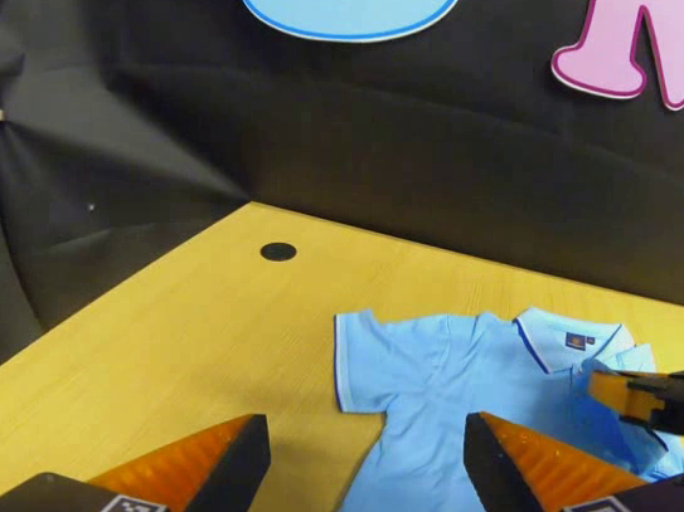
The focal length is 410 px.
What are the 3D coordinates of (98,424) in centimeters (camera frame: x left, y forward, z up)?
(21.7, 28.2, -16.9)

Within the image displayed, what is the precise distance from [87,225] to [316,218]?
40.9 centimetres

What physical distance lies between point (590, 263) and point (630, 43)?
354 millimetres

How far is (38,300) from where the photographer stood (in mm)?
605

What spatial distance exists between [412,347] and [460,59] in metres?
0.364

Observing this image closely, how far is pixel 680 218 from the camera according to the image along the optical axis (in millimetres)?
403

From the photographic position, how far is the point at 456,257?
58.4 cm

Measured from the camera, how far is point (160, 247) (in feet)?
2.267

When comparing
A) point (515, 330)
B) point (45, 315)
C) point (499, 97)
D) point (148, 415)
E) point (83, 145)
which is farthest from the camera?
point (45, 315)

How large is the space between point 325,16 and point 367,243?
0.362m

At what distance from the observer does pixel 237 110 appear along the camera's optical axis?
0.519m

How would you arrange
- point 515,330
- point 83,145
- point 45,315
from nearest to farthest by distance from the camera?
point 515,330 < point 83,145 < point 45,315

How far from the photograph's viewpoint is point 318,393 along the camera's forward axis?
0.353 metres

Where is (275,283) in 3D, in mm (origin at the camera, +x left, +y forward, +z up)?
(83, 500, -39)

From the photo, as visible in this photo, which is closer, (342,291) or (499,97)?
(499,97)

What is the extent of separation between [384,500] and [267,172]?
524 mm

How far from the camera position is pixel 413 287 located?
1.690 feet

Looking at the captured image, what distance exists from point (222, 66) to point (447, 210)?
15.12 inches

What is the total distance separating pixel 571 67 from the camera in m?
0.345

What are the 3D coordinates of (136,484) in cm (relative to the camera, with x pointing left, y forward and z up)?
(6.2, 8.9, -7.6)

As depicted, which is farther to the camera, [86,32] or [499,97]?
[86,32]

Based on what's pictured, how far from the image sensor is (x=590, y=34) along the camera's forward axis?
31.3 cm

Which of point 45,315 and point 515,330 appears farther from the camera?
point 45,315
